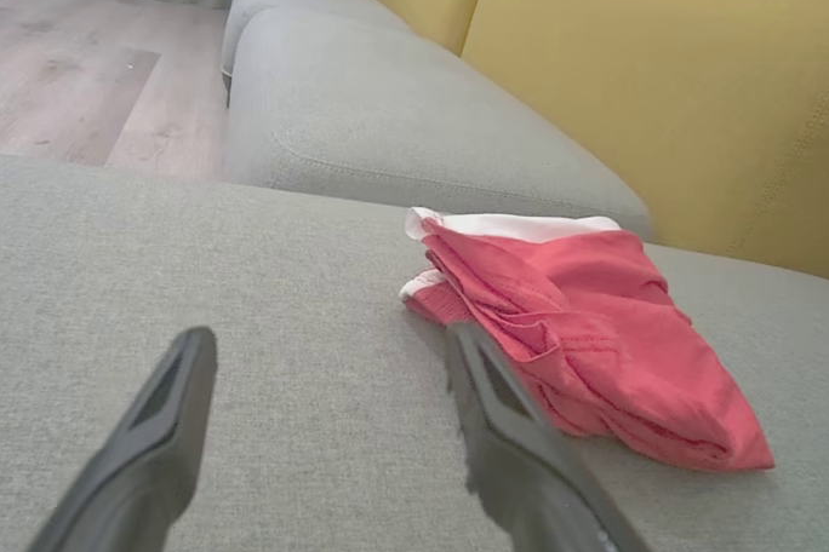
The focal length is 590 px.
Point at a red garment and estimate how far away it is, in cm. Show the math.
Pixel: (562, 257)
Opposite edges: (453, 216), (766, 467)
Apparent size = √((766 - 453)² + (467 - 216)²) = 401 px
Physical size ≈ 19.8 cm
Distance = focal length · physical size / apparent size = 590 · 19.8 / 401 = 29.1 cm
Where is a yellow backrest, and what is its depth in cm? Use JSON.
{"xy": [783, 91], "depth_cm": 69.9}
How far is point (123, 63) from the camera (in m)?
2.07
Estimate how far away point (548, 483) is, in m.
0.07
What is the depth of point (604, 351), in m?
0.26
